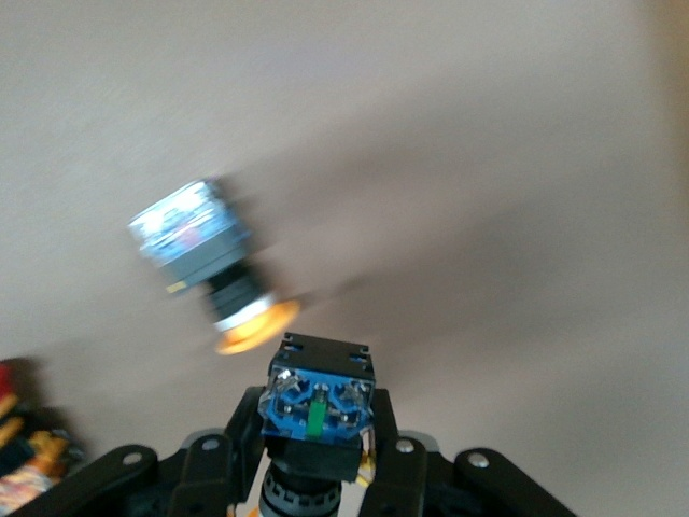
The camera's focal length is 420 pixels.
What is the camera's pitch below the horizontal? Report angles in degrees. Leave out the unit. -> 74
